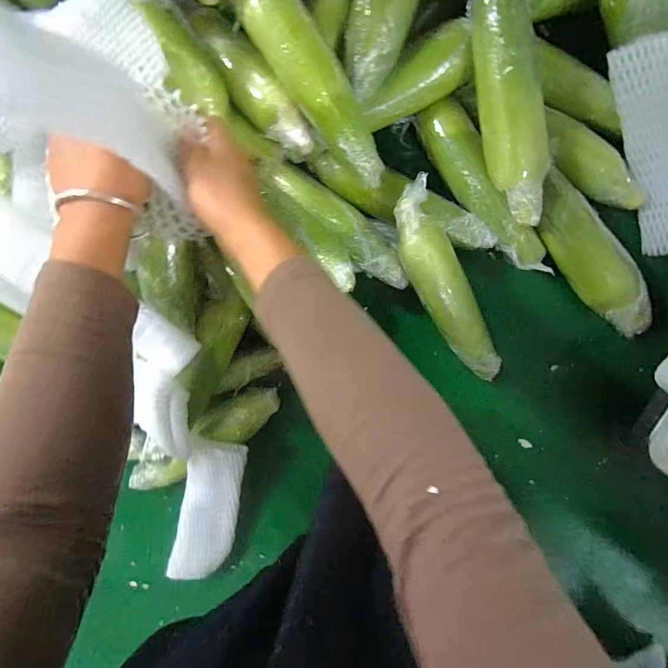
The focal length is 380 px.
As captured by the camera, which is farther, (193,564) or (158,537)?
(158,537)

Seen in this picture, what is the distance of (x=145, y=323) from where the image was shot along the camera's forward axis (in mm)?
377

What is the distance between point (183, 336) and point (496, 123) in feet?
1.221

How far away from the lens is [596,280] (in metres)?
0.393

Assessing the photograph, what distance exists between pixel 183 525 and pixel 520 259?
0.516m

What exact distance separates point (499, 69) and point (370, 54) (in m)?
0.116

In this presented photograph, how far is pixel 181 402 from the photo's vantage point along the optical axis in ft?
1.138

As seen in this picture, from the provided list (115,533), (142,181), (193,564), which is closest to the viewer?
(142,181)

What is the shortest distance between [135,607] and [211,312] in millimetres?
473

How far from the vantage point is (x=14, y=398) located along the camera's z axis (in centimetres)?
25.0

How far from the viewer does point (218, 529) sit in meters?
0.513

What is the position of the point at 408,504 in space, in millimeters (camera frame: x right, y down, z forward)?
(38, 85, 193)

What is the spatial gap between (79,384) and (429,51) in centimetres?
40.6

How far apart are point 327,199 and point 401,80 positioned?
0.456 ft

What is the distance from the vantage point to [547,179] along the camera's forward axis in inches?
14.42

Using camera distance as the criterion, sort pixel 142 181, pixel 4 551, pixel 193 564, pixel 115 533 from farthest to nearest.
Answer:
pixel 115 533, pixel 193 564, pixel 142 181, pixel 4 551

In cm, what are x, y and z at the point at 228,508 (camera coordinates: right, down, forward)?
(-13.3, 22.3, 50.8)

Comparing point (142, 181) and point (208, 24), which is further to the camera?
point (208, 24)

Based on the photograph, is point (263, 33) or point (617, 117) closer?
point (263, 33)

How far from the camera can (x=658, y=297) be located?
0.419 meters

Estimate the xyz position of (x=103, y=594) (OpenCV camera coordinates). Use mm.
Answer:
(-316, 358, 559)

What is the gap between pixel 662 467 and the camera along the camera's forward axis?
1.162ft

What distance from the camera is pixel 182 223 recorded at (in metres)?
0.343
